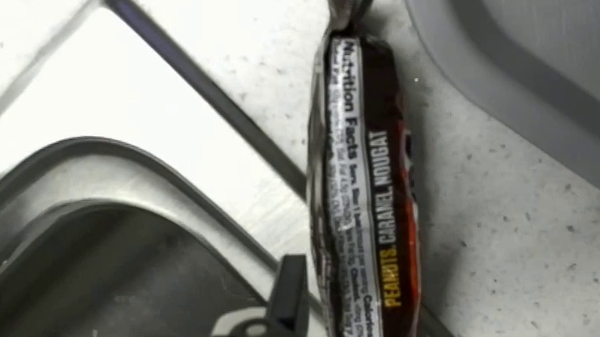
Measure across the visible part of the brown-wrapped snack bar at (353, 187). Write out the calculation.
True size ≈ 3.2 cm
Edge pixels: (307, 192), (411, 182)
Apparent size = sqrt((411 - 307)^2 + (192 - 182)^2) = 104 px
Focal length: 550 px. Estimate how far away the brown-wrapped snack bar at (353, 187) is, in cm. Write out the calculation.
Depth = focal length * true size / apparent size = 550 * 3.2 / 104 = 16.9 cm
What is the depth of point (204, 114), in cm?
18.8
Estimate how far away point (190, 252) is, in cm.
34.3
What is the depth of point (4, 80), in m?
0.196
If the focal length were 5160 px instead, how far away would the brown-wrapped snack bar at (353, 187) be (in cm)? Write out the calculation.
Depth = focal length * true size / apparent size = 5160 * 3.2 / 104 = 158.8 cm
